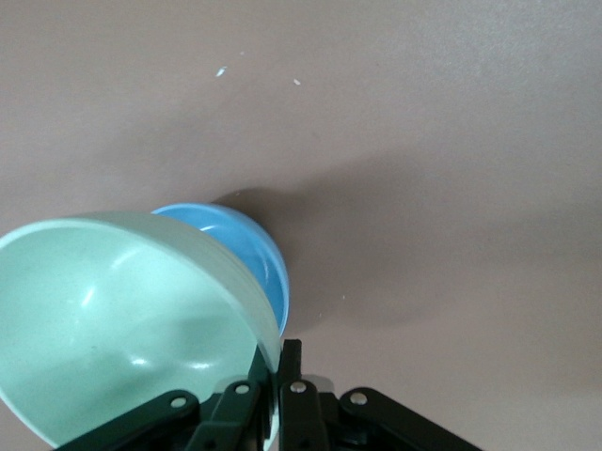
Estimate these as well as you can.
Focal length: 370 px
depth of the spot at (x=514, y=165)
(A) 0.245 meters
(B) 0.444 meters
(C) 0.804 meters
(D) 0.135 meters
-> (A)
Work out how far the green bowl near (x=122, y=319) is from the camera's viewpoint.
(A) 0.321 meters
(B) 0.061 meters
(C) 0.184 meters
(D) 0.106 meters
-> (C)
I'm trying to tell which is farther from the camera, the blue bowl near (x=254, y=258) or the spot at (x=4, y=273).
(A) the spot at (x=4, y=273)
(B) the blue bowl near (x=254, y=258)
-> (B)
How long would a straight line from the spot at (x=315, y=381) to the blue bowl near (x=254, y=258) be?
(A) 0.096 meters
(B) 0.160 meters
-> (B)
